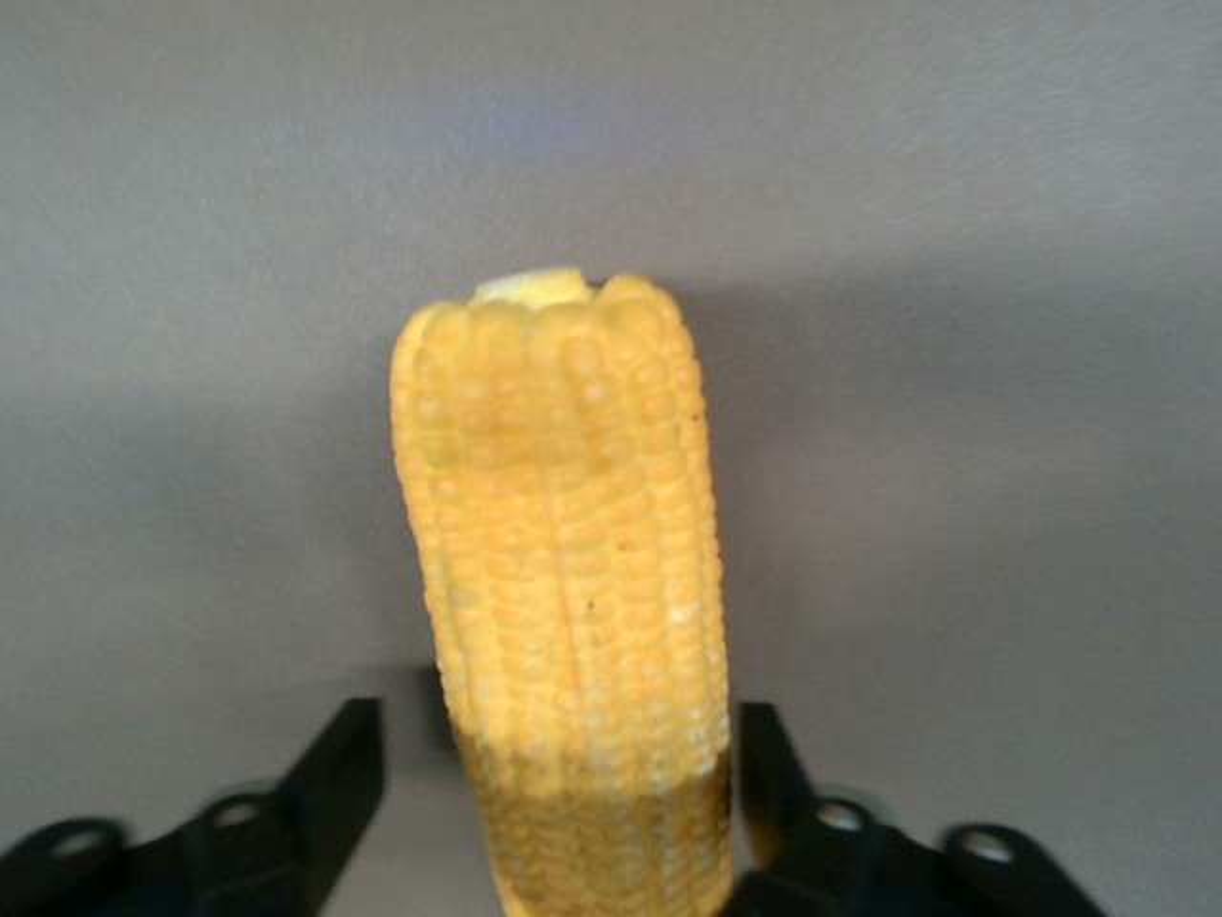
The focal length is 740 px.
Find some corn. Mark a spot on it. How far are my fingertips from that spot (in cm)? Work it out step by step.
Where the fingertips would meet: pixel (567, 730), depth ≈ 16.4 cm
Corn: pixel (548, 405), depth ≈ 10.1 cm
Ahead = object depth - fingertip depth = 10.1 - 16.4 = -6.3 cm
Right of the fingertips ≈ 0.2 cm
Down from the fingertips ≈ -6.7 cm
Total distance = √(ahead² + right² + down²) = √((-6.3)² + 0.2² + (-6.7)²) = 9.2 cm
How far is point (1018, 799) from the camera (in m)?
0.16
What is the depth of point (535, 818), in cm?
11.9
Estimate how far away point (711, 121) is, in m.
0.13
